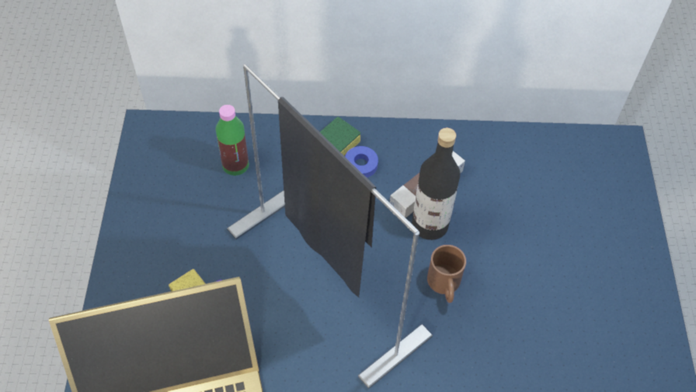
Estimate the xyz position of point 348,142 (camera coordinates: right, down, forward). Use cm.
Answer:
(0.1, -11.4, 179.9)

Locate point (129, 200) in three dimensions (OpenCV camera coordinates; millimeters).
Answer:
(-455, 9, 1748)

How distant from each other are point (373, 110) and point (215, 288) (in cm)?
80.2

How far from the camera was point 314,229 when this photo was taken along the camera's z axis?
1.493m

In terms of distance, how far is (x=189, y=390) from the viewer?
1512 mm

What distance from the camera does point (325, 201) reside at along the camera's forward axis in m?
1.381

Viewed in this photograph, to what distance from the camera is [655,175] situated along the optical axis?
2604 mm

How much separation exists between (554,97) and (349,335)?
834 millimetres

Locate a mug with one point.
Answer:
(447, 264)

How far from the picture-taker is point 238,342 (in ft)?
4.923

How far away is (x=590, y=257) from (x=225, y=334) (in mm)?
745

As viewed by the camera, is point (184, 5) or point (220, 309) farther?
point (184, 5)

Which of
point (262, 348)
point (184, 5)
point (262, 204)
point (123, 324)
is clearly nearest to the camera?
point (123, 324)

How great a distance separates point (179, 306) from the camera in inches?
56.82

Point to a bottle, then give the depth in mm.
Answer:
(436, 189), 1556 mm

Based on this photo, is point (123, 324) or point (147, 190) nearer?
point (123, 324)

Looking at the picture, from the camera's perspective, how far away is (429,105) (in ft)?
6.792

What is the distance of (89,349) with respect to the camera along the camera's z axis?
1.439 m

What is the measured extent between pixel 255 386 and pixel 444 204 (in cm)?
48.8
